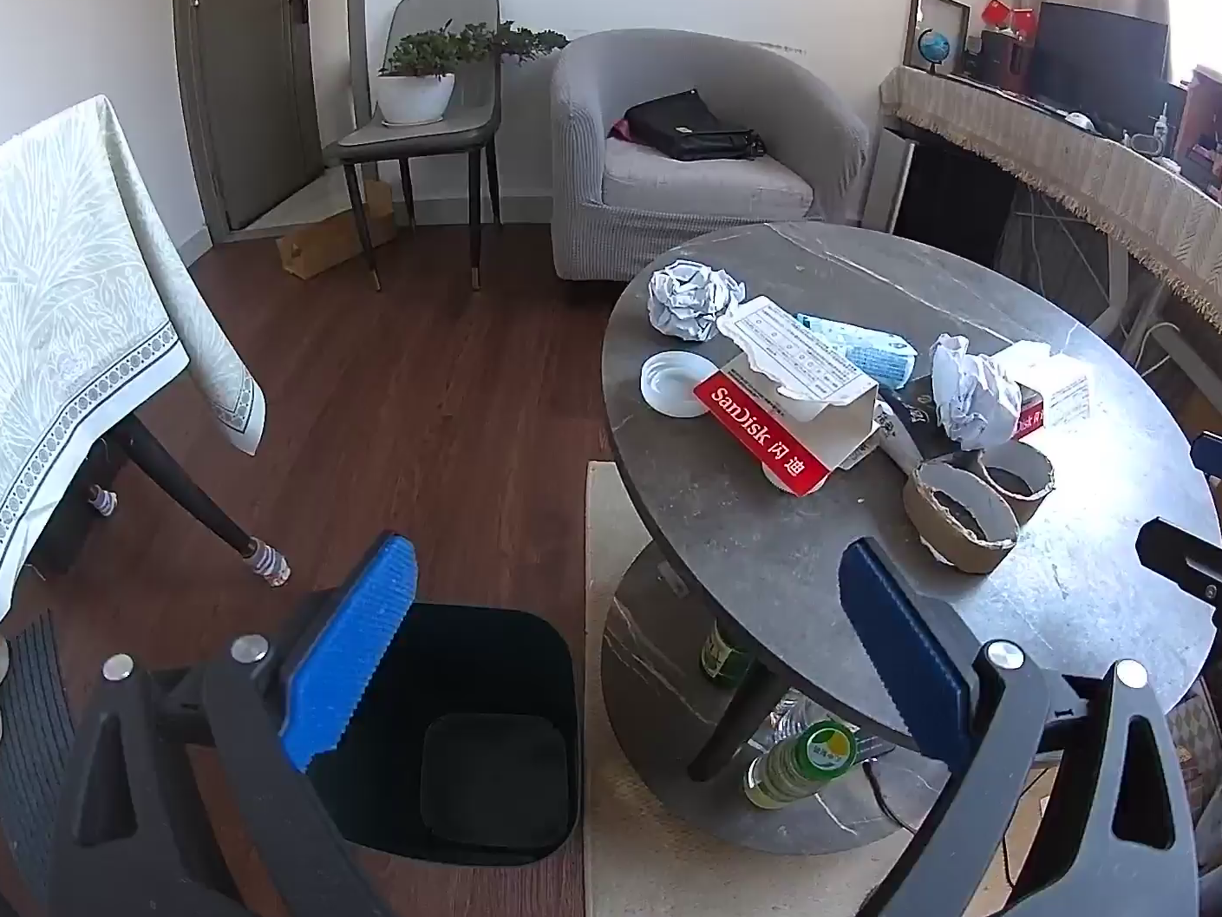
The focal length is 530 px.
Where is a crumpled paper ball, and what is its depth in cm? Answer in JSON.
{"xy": [689, 298], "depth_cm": 28.7}
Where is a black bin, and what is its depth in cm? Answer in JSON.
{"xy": [473, 723], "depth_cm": 55.0}
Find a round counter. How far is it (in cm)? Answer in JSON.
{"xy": [801, 559], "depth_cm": 19.3}
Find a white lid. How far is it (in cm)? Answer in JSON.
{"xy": [672, 383], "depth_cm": 27.2}
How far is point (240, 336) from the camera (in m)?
1.190
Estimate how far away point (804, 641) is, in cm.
16.6
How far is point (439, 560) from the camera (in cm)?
75.4
